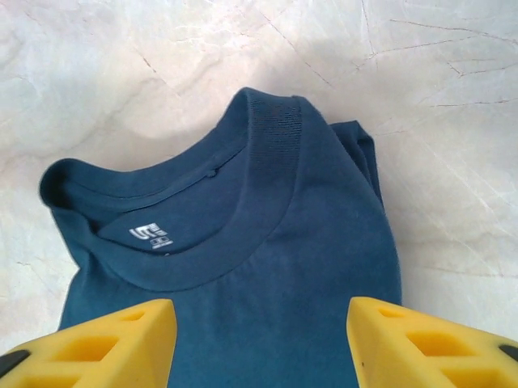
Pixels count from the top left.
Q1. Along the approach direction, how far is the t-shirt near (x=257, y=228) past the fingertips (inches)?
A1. 2.5in in the pointing direction.

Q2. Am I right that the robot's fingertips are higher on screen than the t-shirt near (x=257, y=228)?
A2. No.

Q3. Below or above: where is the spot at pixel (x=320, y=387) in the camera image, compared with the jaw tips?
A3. In the camera image, the spot at pixel (x=320, y=387) is below the jaw tips.

